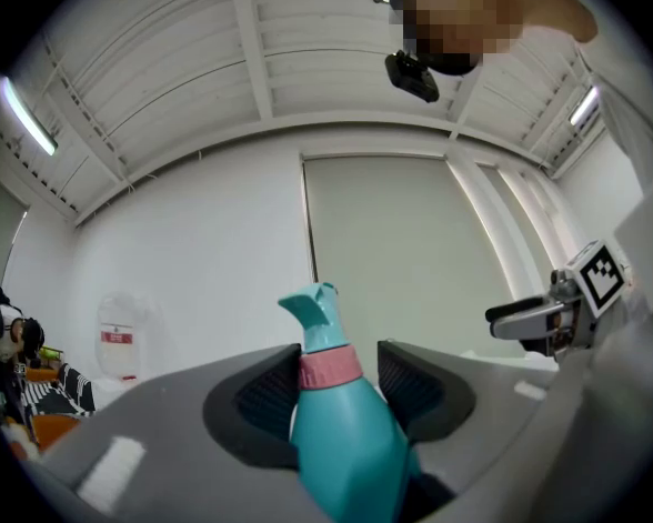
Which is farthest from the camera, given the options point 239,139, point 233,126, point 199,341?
point 239,139

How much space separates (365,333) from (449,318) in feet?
1.701

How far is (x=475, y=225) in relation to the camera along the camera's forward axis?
1081 millimetres

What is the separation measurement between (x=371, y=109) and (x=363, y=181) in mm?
709

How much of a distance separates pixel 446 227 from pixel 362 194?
684mm

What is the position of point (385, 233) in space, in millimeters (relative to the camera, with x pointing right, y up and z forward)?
(386, 182, 1046)

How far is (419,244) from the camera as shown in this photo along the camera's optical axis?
39.75 inches

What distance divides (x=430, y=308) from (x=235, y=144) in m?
2.076

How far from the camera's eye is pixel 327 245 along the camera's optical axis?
3.323ft

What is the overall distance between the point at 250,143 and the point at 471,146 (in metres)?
2.352

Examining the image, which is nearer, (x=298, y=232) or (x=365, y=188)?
(x=298, y=232)

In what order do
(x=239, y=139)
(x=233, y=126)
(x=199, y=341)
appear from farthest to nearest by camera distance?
(x=239, y=139), (x=233, y=126), (x=199, y=341)

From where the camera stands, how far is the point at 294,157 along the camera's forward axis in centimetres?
117.1

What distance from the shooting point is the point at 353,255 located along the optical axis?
983 millimetres

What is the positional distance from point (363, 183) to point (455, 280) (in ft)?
3.186

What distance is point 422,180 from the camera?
4.169ft

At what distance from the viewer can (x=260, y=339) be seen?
67.2cm

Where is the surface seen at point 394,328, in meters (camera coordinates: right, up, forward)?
(0.358, -0.353, 0.807)

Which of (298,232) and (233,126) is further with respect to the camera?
(233,126)

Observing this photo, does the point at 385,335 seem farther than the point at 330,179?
No

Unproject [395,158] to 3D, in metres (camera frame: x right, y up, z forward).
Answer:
(0.660, 1.001, 1.393)

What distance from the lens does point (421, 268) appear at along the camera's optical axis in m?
0.944

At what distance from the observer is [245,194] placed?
102.1 cm
